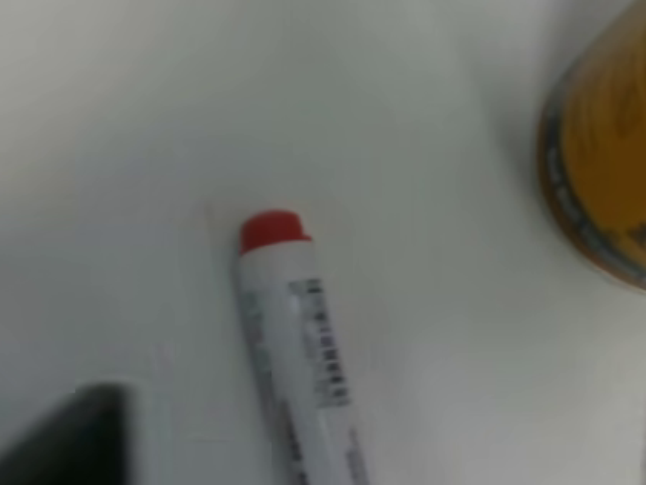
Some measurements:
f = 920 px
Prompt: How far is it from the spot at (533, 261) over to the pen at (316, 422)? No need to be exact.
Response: 6 centimeters.

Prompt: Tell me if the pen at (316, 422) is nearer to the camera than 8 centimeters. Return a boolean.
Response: False

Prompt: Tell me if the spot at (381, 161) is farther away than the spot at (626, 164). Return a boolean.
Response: True

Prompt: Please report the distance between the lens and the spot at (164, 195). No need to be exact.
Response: 19 centimeters.

